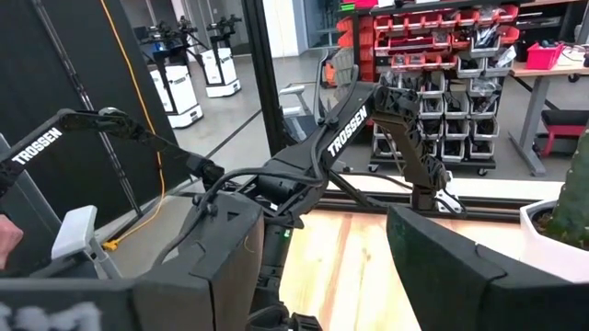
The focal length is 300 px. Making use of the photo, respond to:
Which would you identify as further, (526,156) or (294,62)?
(294,62)

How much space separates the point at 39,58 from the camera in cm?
173.4

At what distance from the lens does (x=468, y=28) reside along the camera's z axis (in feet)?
6.20

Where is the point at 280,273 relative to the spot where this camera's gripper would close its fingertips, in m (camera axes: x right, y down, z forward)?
(-0.029, 0.105, 0.238)

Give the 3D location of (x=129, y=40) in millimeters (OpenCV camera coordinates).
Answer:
(-1181, -898, 2099)

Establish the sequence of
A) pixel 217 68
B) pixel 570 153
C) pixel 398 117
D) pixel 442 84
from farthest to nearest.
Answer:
pixel 217 68 > pixel 570 153 > pixel 442 84 > pixel 398 117

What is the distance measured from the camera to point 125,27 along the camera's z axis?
6.779 feet

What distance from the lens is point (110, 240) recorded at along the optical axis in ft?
6.96

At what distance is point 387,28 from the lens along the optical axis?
6.736 feet

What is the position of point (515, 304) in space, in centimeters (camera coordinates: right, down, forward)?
(3.8, 2.4, 5.1)

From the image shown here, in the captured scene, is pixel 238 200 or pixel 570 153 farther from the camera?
pixel 570 153

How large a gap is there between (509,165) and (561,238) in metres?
2.17

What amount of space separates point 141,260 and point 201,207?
1.94 metres

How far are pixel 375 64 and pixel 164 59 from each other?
2676 millimetres

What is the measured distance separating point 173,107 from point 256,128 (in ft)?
3.83

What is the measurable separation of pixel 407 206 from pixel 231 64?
5.03 m

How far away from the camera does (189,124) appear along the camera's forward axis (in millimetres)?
4140

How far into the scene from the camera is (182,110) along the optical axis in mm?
3995

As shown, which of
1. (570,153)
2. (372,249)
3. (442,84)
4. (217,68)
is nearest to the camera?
(372,249)

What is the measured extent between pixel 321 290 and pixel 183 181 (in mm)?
2336

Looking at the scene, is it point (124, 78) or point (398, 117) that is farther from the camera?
point (124, 78)

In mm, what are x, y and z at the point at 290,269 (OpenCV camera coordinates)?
(-12, 224, 654)

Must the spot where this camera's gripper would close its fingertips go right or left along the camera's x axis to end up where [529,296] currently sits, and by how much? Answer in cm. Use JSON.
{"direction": "right", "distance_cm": 2.8}

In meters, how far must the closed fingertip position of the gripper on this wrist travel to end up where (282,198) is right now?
0.24

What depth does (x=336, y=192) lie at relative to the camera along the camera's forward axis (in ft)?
2.79

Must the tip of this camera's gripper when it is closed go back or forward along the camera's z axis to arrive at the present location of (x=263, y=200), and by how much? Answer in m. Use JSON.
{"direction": "forward", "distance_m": 0.239}

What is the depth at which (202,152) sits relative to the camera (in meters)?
3.33
